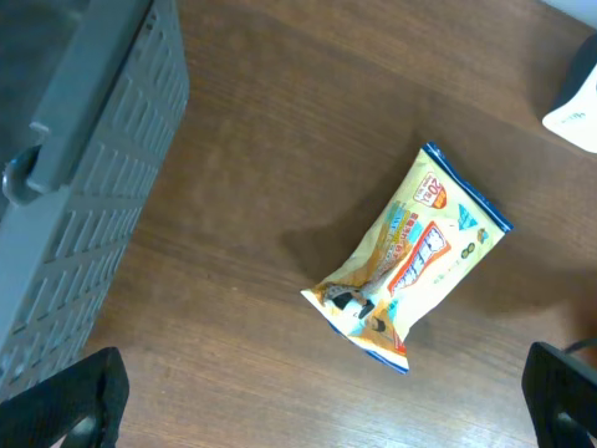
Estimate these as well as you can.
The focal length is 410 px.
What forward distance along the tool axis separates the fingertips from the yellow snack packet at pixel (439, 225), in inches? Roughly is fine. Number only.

12

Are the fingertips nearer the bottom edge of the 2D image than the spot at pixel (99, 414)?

no

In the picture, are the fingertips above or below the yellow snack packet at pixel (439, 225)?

below

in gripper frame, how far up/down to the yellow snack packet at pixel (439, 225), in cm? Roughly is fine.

11 down

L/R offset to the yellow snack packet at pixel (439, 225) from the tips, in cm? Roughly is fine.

11 to the right

